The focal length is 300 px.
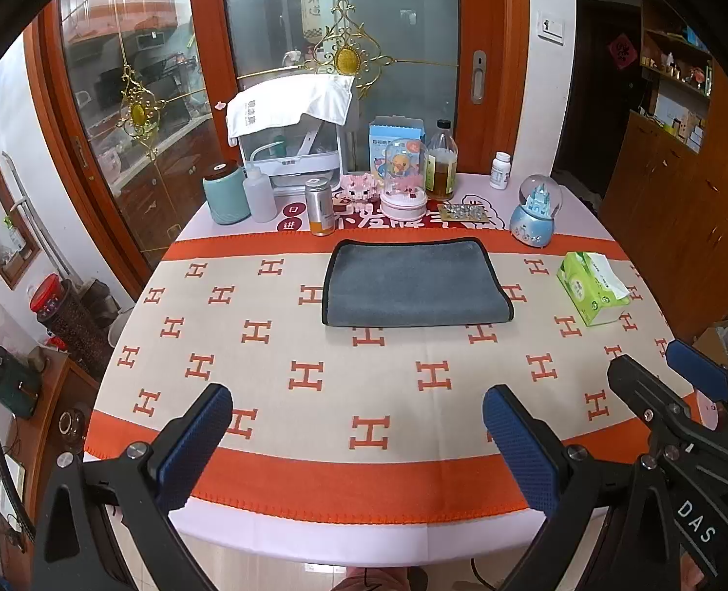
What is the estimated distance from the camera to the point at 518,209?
0.564 m

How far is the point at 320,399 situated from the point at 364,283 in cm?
20.7

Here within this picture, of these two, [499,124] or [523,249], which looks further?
[499,124]

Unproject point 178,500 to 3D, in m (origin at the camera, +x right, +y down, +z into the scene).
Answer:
(-0.056, 0.062, 0.062)

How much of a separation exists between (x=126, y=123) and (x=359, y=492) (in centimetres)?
121.4

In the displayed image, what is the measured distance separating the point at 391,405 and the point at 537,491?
1.030 ft

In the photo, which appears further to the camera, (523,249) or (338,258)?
(523,249)

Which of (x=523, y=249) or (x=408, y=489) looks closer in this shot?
(x=408, y=489)

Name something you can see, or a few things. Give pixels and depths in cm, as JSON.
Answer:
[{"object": "teal jar", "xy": [224, 191], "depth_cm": 60.0}, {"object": "can", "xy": [319, 206], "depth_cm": 56.6}, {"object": "grey towel", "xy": [414, 284], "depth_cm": 49.2}, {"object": "round table", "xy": [307, 385], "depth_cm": 39.0}, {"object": "snow globe", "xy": [533, 211], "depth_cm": 54.0}, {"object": "pink music box", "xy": [403, 177], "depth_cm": 60.5}]

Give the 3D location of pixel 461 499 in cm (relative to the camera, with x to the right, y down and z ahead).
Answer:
(11.7, 23.8, 27.8)

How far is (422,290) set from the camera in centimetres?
48.0

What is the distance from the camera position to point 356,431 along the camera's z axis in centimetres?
34.6

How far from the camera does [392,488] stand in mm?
295

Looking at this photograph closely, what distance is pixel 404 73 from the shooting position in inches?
25.23

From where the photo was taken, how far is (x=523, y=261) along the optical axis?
0.547 meters

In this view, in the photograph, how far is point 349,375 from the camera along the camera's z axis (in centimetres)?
39.9

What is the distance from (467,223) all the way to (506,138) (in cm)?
37.3

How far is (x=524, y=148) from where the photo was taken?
0.748 m
